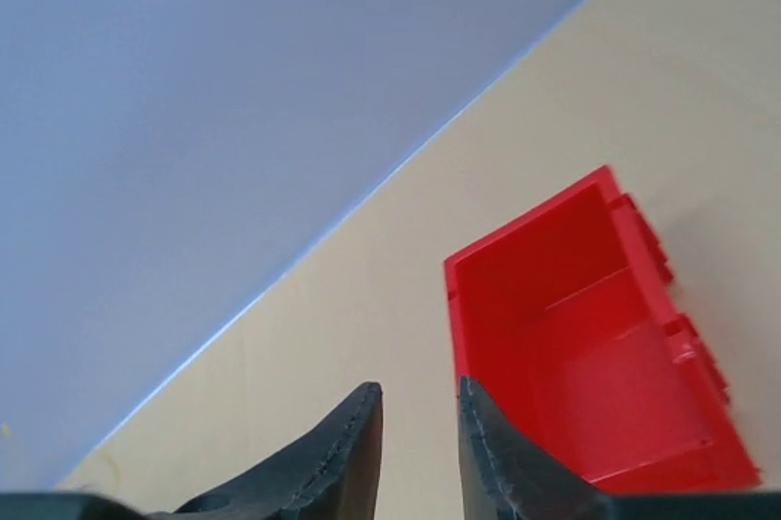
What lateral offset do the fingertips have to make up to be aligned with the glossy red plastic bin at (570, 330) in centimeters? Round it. Taken left-right from the claw, the glossy red plastic bin at (570, 330) is located 9 cm right.
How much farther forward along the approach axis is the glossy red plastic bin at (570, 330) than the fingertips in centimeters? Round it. The approach depth from the fingertips to the glossy red plastic bin at (570, 330) is about 16 cm.
